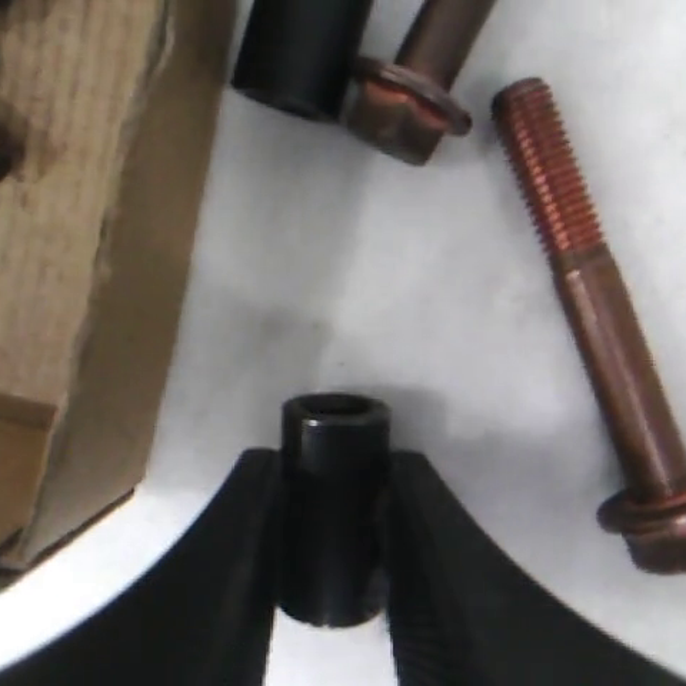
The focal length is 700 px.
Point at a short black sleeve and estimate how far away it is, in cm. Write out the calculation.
Location: (332, 549)
Endpoints: (329, 626), (337, 393)
Size in the image = sqrt((337 - 329)^2 + (626 - 393)^2) = 233 px
Actual size: about 3.6 cm
Depth = focal length * actual size / size in the image = 700 * 3.6 / 233 = 10.8 cm
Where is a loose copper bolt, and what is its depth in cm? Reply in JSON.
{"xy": [610, 345], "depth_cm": 10.8}
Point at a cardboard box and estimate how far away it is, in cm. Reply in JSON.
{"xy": [26, 273], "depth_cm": 13.7}
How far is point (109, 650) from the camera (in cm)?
6.3
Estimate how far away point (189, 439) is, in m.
0.14
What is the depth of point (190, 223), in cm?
12.8
